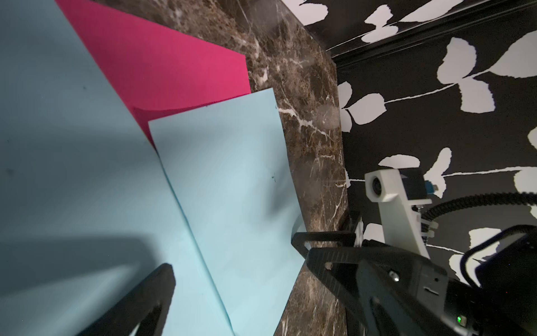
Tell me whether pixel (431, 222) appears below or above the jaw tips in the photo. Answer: Pixel (431, 222) appears above the jaw tips in the photo.
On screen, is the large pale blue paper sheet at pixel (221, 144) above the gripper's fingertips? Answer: Yes.
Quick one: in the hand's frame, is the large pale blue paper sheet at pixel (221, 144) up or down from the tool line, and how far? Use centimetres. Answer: Relative to where the jaws point in the wrist view, the large pale blue paper sheet at pixel (221, 144) is 3.6cm up.
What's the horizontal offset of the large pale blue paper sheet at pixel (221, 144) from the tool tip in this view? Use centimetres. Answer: In the left-right direction, the large pale blue paper sheet at pixel (221, 144) is displaced from the claw by 3.2cm to the left.
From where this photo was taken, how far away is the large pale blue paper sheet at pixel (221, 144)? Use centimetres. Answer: Looking through the camera, the large pale blue paper sheet at pixel (221, 144) is about 14.3cm away.
